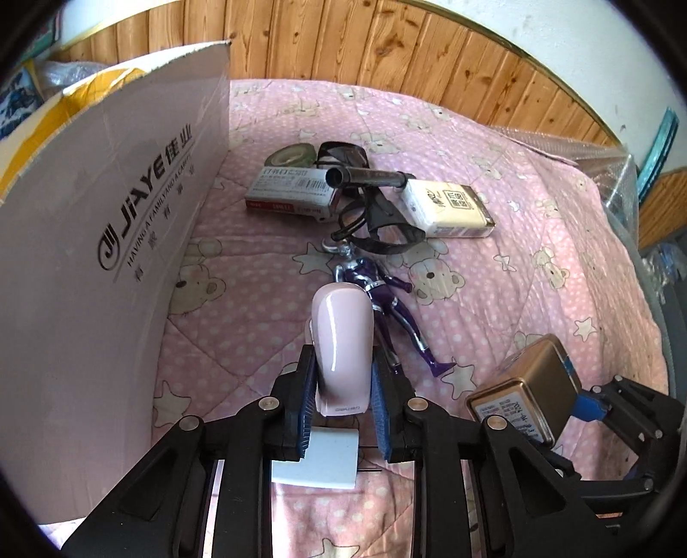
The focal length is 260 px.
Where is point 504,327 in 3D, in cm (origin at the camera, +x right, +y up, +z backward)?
(12.9, -3.4, -17.8)

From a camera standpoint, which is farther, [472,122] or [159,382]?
[472,122]

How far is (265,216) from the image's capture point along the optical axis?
193 millimetres

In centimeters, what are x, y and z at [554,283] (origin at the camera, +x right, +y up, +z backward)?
(23.6, 0.1, -22.2)

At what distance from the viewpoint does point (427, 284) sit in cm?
18.6

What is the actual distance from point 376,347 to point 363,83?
53.3cm

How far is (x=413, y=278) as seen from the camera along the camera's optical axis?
0.186 metres

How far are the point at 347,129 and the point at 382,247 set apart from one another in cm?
21.3

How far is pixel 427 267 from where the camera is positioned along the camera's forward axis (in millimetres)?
195

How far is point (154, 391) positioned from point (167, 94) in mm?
151

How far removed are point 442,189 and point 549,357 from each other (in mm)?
167

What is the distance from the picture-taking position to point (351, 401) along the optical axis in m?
0.107

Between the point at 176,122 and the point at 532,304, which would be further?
the point at 532,304

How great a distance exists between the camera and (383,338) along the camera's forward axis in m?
0.155

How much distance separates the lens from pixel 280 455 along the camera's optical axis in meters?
0.065

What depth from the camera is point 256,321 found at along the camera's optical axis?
0.489 feet

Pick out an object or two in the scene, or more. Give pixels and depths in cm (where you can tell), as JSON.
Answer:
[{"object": "pink stapler", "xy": [344, 338], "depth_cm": 10.8}, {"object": "cardboard box", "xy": [108, 214]}]

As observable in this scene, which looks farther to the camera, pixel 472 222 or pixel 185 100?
pixel 472 222
